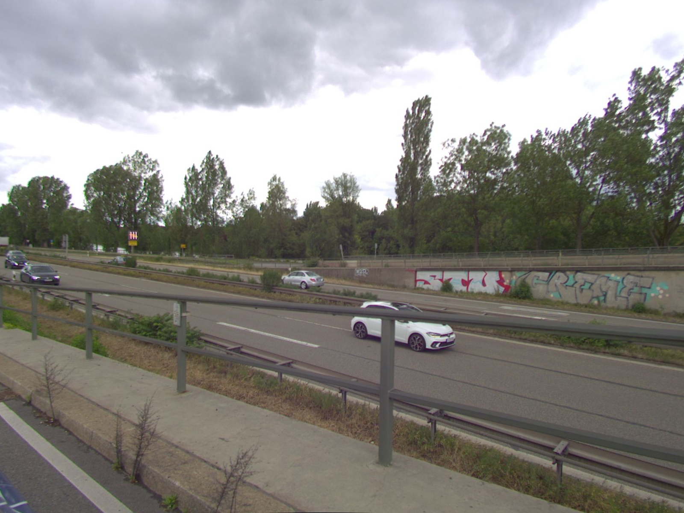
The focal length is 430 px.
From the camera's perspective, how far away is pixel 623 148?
32.2 m

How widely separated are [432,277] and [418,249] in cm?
2232

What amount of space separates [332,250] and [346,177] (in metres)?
15.4

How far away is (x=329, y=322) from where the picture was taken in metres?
17.9

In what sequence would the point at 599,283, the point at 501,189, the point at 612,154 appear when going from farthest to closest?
the point at 501,189, the point at 612,154, the point at 599,283

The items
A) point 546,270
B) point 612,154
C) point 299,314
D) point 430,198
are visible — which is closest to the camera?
point 299,314

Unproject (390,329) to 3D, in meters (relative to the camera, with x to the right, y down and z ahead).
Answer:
(1.81, 2.66, 16.05)

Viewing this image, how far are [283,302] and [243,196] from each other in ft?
182

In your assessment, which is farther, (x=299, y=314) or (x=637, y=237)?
(x=637, y=237)

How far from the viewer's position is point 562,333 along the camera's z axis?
56.1 feet

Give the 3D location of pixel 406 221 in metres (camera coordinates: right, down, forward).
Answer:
(7.77, -4.14, 52.08)

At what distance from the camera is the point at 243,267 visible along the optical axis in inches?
2486

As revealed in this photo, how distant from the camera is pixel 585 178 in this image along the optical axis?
32506mm

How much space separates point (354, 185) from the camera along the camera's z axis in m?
60.3

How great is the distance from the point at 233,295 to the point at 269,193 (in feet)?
145

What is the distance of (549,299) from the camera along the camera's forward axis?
102ft

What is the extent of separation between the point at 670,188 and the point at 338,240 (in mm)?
36267

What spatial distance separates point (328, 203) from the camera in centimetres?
5878

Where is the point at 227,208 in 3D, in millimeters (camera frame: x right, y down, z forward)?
(-21109, -8525, 77531)

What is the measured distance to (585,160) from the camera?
40.7 m

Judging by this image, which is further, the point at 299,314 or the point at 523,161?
the point at 523,161

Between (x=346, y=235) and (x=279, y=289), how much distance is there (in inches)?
1276

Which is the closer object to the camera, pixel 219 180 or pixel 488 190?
pixel 488 190
